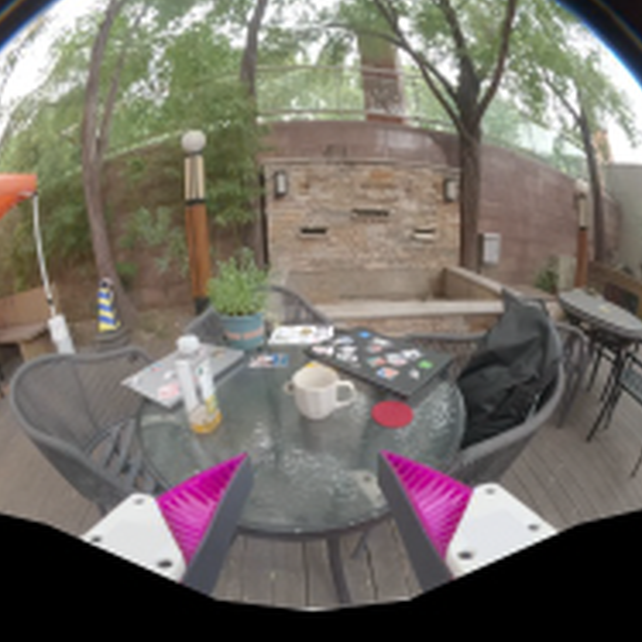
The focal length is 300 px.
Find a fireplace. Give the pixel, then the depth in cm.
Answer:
(358, 204), 357.9 cm

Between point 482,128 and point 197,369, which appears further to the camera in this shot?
point 482,128

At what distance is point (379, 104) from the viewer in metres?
3.204

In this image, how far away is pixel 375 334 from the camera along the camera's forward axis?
0.959 meters

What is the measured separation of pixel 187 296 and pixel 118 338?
0.950 m

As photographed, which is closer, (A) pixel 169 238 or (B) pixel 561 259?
(A) pixel 169 238

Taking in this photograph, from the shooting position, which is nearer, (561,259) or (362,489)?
(362,489)

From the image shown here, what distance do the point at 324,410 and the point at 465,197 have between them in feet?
13.193

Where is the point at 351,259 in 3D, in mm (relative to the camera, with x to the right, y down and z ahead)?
(400, -803, 3823)

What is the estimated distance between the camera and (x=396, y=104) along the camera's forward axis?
10.528ft

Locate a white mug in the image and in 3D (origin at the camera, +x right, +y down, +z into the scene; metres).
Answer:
(321, 393), at (0.000, 0.140, 0.575)

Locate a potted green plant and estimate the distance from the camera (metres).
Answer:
[238,296], 0.900 metres

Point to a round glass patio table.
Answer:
[290, 472]

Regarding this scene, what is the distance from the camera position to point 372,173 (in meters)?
3.450

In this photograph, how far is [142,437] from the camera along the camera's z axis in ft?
1.737

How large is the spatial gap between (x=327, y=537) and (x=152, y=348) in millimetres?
2972

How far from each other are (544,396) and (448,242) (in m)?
3.679

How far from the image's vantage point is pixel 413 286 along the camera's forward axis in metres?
3.975

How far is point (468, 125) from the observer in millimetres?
3029

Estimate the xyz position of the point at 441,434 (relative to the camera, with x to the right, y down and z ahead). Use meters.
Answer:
(0.241, 0.222, 0.534)

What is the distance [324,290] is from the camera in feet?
12.779
